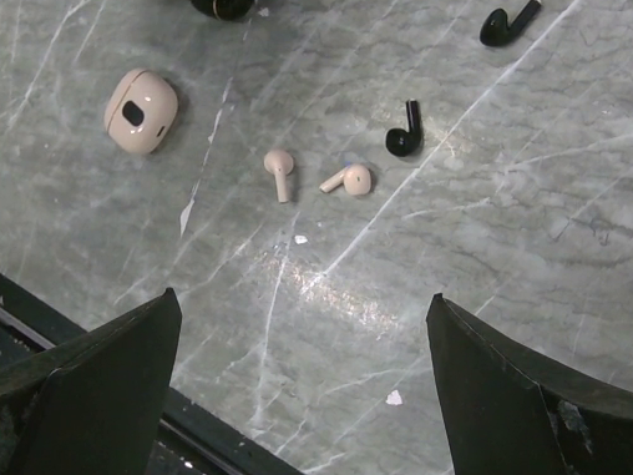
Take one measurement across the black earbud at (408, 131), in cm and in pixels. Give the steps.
Real size ≈ 2.5 cm
Edges: (393, 155), (419, 115)
Size in the image = sqrt((419 - 393)^2 + (155 - 115)^2) = 48 px
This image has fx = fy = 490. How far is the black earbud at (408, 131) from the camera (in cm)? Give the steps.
Distance = focal length * real size / size in the image = 490 * 2.5 / 48 = 25.5 cm
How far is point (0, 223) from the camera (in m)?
0.409
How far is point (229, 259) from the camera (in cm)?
31.7
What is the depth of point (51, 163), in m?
0.381
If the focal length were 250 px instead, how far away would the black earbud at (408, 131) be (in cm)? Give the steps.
Distance = focal length * real size / size in the image = 250 * 2.5 / 48 = 13.0 cm
